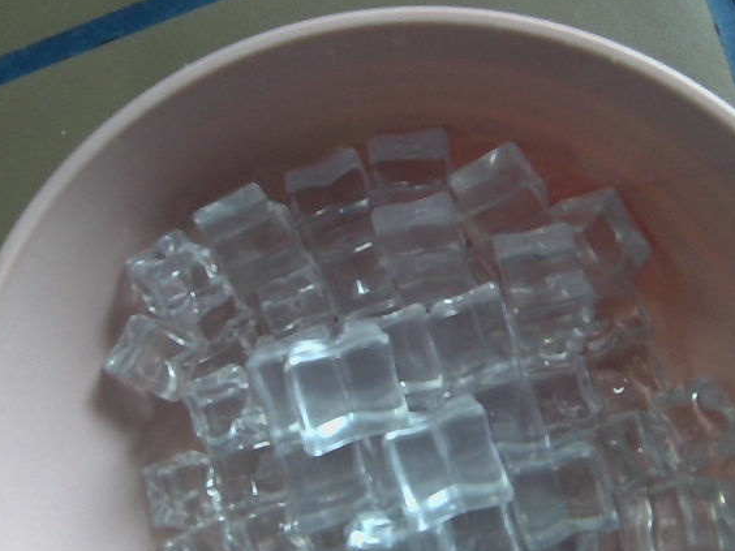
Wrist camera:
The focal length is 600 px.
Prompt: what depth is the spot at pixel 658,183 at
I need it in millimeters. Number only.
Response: 144

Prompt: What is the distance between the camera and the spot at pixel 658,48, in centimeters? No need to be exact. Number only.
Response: 20

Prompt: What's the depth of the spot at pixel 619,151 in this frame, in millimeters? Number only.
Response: 144

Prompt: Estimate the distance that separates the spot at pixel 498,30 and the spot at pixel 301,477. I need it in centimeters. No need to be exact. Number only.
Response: 12

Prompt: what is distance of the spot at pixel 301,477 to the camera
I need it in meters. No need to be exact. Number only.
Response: 0.17

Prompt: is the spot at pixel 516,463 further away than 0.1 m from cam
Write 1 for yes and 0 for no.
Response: 1

